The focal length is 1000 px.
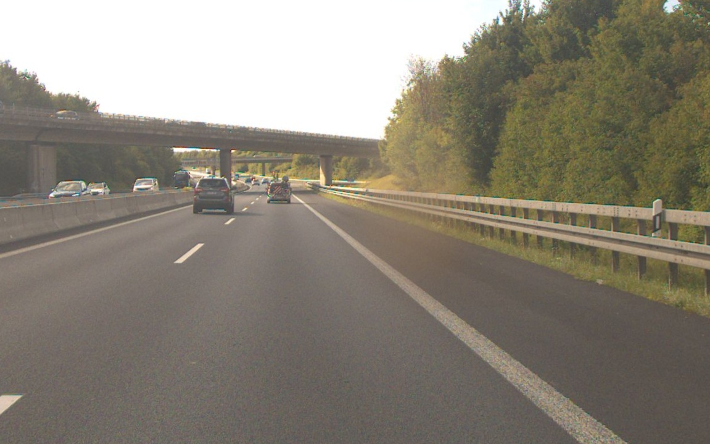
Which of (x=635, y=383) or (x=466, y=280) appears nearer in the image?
(x=635, y=383)

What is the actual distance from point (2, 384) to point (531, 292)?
9030mm

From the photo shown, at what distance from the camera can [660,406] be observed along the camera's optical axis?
7218 mm

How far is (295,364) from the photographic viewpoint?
8655 millimetres

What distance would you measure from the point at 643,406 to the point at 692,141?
55.8ft

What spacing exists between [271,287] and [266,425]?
27.6 feet

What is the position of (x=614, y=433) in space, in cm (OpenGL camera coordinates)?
(163, -127, -645)

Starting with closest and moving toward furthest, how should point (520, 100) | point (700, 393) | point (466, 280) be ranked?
point (700, 393), point (466, 280), point (520, 100)

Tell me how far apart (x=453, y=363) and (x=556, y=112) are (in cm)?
2650

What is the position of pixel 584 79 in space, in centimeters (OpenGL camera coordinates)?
(748, 443, -3278)

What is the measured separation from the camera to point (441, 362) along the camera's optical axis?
8834 mm

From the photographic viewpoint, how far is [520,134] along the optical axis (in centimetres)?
3918

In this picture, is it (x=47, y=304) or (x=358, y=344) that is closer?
(x=358, y=344)

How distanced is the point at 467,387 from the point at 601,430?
1428mm

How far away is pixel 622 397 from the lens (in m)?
7.50

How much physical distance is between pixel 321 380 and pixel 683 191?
17.6m

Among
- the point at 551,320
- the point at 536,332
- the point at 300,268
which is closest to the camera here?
the point at 536,332

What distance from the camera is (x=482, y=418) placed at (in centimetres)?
672

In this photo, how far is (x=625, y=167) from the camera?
88.1 ft

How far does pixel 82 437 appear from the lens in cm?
609

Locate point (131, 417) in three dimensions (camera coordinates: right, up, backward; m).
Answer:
(-1.50, -1.25, -6.67)

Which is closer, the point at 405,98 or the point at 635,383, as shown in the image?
the point at 635,383

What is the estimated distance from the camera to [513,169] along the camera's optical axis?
40374 mm
